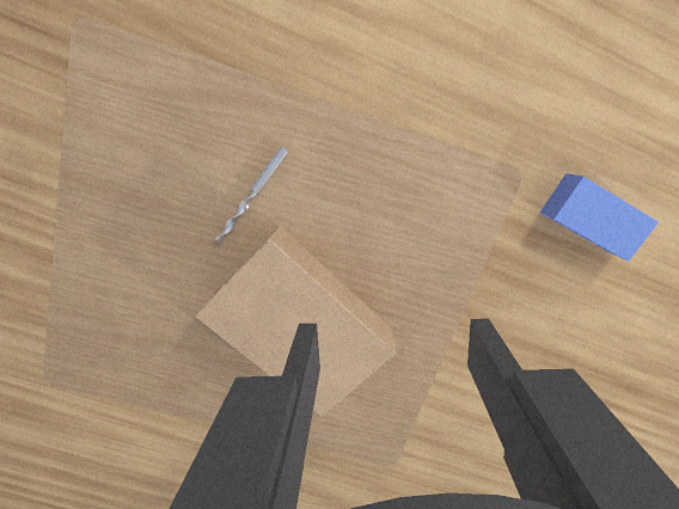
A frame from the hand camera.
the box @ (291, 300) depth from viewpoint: 219 millimetres
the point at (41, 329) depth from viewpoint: 266 millimetres
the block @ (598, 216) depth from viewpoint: 211 millimetres
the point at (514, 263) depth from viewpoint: 240 millimetres
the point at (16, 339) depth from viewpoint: 269 millimetres
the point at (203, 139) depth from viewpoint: 227 millimetres
